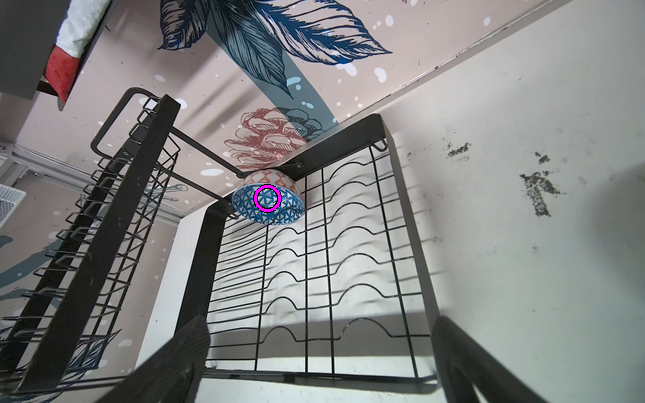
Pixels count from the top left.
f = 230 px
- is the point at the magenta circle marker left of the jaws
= yep
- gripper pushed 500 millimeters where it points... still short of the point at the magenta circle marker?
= nope
